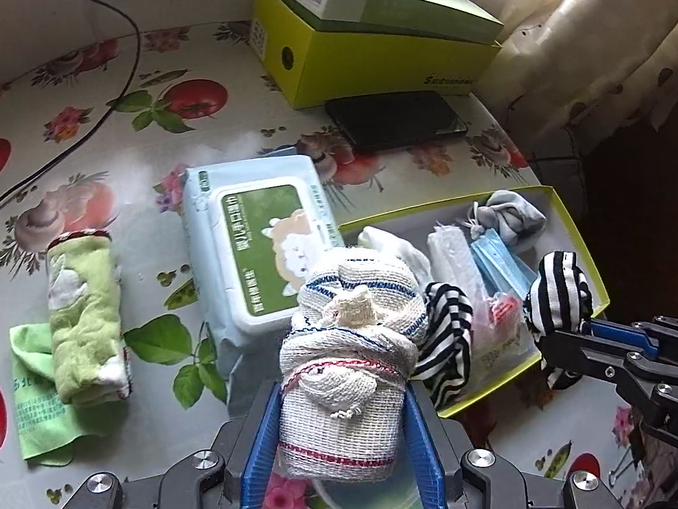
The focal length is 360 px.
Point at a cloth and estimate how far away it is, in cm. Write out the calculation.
Location: (348, 356)
Endpoints: (280, 350), (405, 381)
Size in pixels = sqrt((405 - 280)^2 + (381 - 350)^2) = 129 px
Actual size: about 4.1 cm
Depth = focal length * actual size / size in pixels = 360 * 4.1 / 129 = 11.4 cm
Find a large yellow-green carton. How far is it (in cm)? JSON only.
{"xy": [316, 67], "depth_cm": 28.9}
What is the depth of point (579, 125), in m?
0.688
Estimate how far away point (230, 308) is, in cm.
18.5
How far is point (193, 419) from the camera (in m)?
0.218
